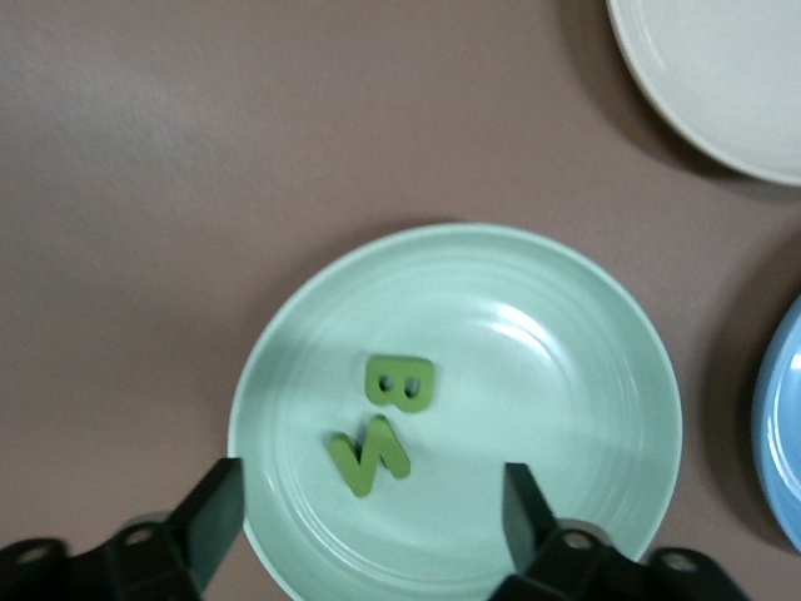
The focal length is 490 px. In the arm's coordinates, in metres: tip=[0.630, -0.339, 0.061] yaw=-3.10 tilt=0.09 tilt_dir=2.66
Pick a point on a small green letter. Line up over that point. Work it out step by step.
Small green letter: at (396, 381)
Where the gripper would land: (372, 428)
Error right in the image ≈ 0.012 m
Error up in the image ≈ 0.023 m
Image right, in the arm's axes = (cos(yaw), sin(yaw)) = (cos(-3.10), sin(-3.10)) = (-0.999, -0.042)
Image up, in the arm's axes = (-sin(yaw), cos(yaw)) = (0.042, -0.999)
Move = error right × image right + error up × image up = 0.012 × (-0.999, -0.042) + 0.023 × (0.042, -0.999) = (-0.011, -0.023) m
Target = tip + move = (0.630, -0.339) + (-0.011, -0.023) = (0.619, -0.362) m
Length of the move = √((-0.011)² + (-0.023)²) = 0.025 m
Lined up before the move (within 0.02 m)? 0.025 ≥ 0.02, so no
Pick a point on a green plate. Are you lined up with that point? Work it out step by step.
Green plate: at (555, 376)
Where the gripper would land: (372, 428)
Error right in the image ≈ 0.086 m
Error up in the image ≈ 0.019 m
Image right, in the arm's axes = (cos(yaw), sin(yaw)) = (cos(-3.10), sin(-3.10)) = (-0.999, -0.042)
Image up, in the arm's axes = (-sin(yaw), cos(yaw)) = (0.042, -0.999)
Move = error right × image right + error up × image up = 0.086 × (-0.999, -0.042) + 0.019 × (0.042, -0.999) = (-0.085, -0.023) m
Target = tip + move = (0.630, -0.339) + (-0.085, -0.023) = (0.545, -0.362) m
Length of the move = √((-0.085)² + (-0.023)²) = 0.088 m
Lined up (within 0.02 m)? 0.088 ≥ 0.02, so no
